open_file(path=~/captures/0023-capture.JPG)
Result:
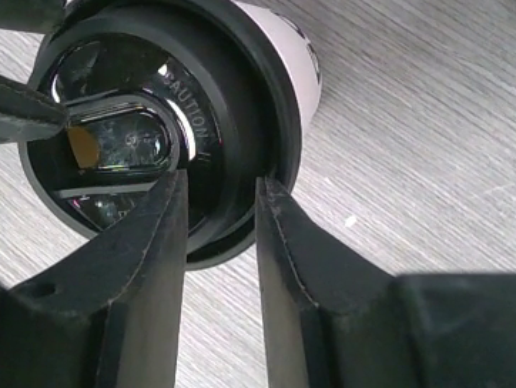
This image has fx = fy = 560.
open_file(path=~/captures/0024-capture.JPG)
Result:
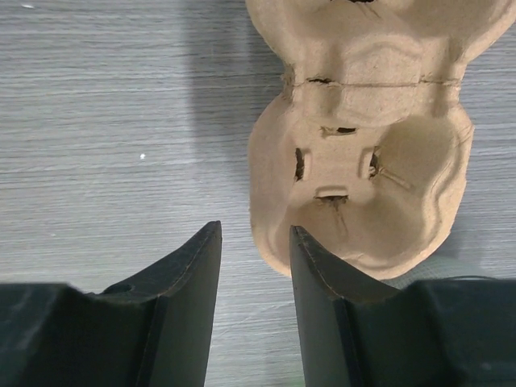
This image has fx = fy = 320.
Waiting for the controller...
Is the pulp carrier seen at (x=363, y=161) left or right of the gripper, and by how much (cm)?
6 centimeters right.
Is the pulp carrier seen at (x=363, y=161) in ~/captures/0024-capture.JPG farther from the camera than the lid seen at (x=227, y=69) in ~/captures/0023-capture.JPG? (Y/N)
Y.
